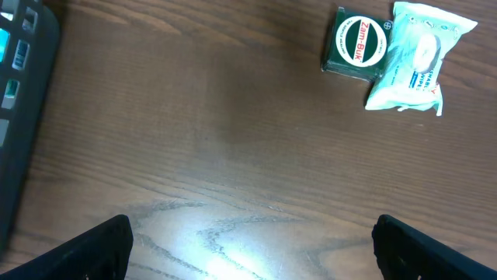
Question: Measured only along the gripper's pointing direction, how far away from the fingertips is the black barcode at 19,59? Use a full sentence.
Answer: The remaining forward travel before the fingers are even with the black barcode at 19,59 is 6.5 inches.

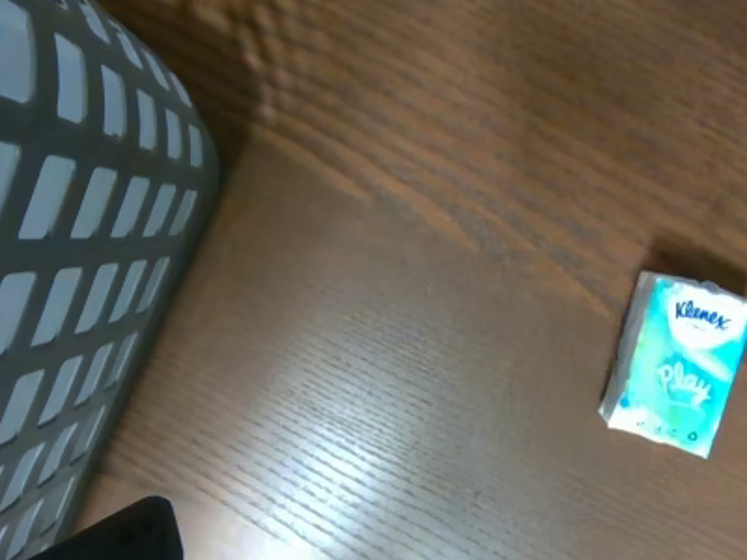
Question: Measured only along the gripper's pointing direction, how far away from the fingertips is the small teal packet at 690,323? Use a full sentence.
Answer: The remaining forward travel before the fingers are even with the small teal packet at 690,323 is 6.9 inches.

